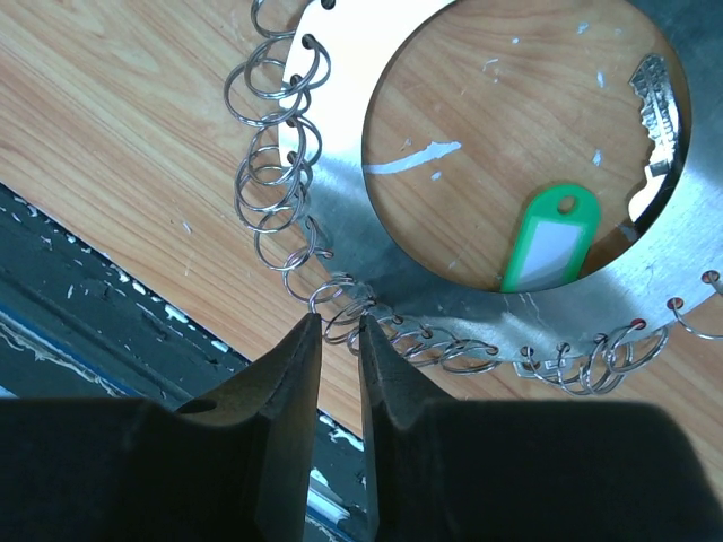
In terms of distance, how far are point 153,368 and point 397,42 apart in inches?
6.93

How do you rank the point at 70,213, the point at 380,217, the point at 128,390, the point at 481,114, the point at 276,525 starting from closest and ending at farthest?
1. the point at 276,525
2. the point at 481,114
3. the point at 380,217
4. the point at 70,213
5. the point at 128,390

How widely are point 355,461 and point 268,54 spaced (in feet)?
0.580

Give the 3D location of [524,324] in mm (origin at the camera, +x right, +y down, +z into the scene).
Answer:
(58, 20, 152)

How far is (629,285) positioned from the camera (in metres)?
0.137

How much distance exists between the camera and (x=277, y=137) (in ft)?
0.465

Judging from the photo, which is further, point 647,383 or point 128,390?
point 128,390

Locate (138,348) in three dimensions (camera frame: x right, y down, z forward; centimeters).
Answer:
(-10.2, 3.7, 20.2)

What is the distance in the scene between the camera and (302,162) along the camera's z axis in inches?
5.56

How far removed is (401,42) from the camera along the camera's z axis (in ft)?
0.397

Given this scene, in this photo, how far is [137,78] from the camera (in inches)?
5.58

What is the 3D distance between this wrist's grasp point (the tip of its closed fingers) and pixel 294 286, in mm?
29

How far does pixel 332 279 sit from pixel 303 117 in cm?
5.8

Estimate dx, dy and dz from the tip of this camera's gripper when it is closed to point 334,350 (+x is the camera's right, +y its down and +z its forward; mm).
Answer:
(-3, 14, 30)

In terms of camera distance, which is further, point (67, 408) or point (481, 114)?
point (481, 114)

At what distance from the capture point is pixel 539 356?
0.514 ft

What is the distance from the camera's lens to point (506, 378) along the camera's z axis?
0.168 meters

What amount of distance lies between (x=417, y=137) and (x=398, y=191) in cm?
1.8

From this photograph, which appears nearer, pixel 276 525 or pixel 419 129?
pixel 276 525

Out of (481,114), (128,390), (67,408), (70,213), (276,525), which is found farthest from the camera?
(128,390)

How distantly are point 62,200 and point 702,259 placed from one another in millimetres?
222

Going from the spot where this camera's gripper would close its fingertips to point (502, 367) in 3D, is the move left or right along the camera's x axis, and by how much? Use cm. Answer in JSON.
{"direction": "right", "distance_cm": 6.1}

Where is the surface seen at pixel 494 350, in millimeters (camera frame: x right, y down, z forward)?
(49, 30, 159)

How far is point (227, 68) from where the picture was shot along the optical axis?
13.5 cm

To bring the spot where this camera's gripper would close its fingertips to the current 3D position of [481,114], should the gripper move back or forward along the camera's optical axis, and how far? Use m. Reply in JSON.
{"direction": "back", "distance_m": 0.023}

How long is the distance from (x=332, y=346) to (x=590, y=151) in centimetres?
11.4

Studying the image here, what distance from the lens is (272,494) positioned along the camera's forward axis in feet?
0.207
